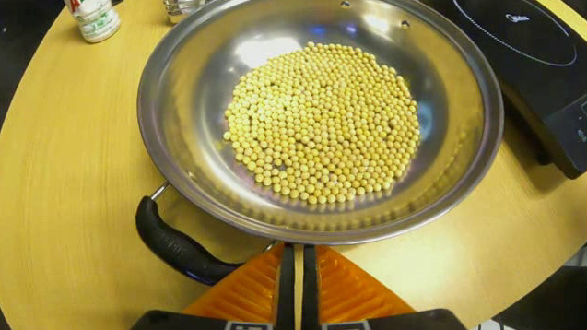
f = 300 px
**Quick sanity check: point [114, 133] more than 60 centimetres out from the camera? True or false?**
false

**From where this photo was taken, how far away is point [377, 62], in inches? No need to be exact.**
Point [377, 62] sits about 10 inches away.

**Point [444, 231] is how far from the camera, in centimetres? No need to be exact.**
Depth: 21 centimetres.

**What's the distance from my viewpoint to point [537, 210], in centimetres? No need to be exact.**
It's roughly 20 centimetres from the lens.

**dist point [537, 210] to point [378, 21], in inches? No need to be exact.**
That's roughly 10 inches.

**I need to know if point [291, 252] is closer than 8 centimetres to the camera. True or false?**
false

